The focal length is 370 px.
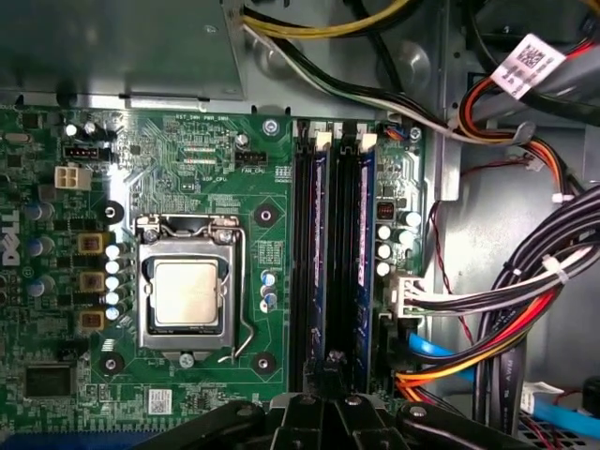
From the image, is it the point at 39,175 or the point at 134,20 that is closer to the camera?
the point at 134,20

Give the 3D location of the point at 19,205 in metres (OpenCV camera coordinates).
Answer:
(-0.134, -0.012, 0.176)

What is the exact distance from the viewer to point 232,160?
183mm

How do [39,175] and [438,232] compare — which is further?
[438,232]

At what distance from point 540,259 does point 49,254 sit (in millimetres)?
219

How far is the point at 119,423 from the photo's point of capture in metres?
0.185

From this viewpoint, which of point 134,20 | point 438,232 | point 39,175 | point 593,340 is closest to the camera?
point 134,20

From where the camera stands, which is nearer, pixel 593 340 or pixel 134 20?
pixel 134 20

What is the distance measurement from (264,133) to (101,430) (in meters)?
0.170

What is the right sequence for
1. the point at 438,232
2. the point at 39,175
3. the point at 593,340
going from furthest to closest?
the point at 593,340
the point at 438,232
the point at 39,175

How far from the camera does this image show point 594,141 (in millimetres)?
151

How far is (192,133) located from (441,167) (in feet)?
0.426

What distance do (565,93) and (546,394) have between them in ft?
0.399

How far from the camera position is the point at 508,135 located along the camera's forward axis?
16.8 centimetres

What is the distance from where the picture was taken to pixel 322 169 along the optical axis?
176 mm

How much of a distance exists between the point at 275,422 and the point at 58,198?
14.9cm

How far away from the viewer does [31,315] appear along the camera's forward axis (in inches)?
7.05

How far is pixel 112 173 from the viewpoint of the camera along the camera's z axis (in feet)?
0.586

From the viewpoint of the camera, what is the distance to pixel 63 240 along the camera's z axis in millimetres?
178

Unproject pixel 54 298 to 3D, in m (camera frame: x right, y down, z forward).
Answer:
(-0.119, 0.033, 0.179)

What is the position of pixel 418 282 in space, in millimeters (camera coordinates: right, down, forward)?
(55, 24, 170)

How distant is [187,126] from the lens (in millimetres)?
181
